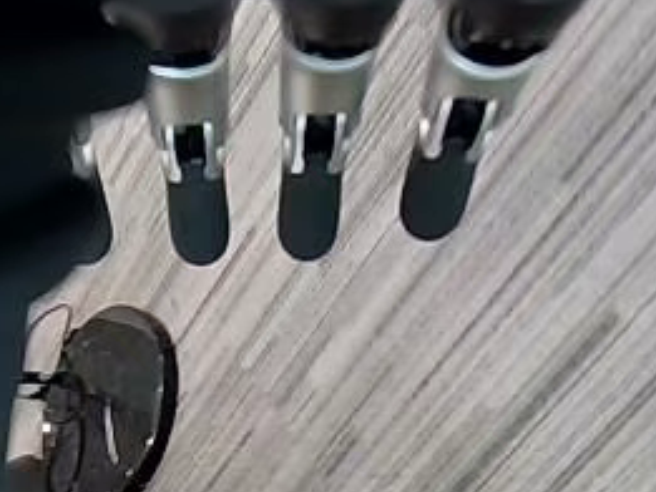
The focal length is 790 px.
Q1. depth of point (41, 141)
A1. Depth: 2.0 inches.

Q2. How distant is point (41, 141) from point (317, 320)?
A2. Somewhere around 34.0 inches.

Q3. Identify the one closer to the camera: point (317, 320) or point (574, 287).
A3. Point (574, 287) is closer to the camera.

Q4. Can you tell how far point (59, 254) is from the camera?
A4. 2.1 inches.

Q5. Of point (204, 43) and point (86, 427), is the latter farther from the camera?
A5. yes

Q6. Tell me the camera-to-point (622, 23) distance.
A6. Around 32.2 inches.

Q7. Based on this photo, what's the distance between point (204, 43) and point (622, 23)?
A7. Close to 29.7 inches.

